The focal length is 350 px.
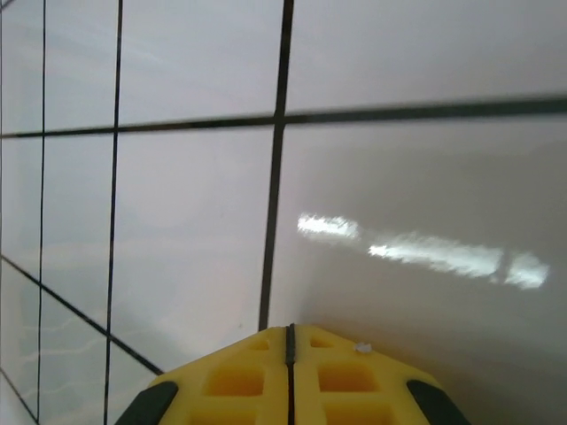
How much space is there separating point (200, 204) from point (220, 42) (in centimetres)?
5.5

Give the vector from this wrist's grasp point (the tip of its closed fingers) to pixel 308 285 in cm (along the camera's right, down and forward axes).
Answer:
(0.5, -1.6, 0.2)

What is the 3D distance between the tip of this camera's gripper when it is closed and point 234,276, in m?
0.03

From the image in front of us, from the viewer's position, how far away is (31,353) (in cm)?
24.9

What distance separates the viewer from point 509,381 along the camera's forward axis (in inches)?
2.61

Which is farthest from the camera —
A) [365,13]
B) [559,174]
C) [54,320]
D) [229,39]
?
[54,320]

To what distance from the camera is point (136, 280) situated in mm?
153

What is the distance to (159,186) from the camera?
14.0 centimetres

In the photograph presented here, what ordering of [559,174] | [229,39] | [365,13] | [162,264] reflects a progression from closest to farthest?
[559,174] < [365,13] < [229,39] < [162,264]

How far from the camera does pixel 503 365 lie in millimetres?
67

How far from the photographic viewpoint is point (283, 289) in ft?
0.33

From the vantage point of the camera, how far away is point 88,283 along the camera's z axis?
18.6cm

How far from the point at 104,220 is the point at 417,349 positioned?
0.506 feet

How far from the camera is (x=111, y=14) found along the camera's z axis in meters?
0.16

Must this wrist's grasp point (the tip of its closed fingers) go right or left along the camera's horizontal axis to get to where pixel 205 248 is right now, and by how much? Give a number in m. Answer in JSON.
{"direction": "left", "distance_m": 0.029}

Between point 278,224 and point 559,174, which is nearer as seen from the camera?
point 559,174

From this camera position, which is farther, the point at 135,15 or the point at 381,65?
the point at 135,15

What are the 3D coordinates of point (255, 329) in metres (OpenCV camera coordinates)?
(-0.009, 0.035, 0.108)

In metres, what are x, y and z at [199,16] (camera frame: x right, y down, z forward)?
(-0.029, -0.070, 0.122)

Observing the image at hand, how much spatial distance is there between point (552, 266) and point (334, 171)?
0.05 m

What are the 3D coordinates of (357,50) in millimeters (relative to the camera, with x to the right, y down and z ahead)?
(18, -40, 84)

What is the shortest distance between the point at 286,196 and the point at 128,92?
10.0 cm

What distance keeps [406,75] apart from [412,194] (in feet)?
0.09

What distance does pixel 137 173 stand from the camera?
150mm

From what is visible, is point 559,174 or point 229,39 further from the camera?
point 229,39

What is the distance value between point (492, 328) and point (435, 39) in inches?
2.37

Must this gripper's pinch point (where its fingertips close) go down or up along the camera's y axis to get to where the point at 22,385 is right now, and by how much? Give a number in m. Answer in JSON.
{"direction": "down", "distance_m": 0.095}
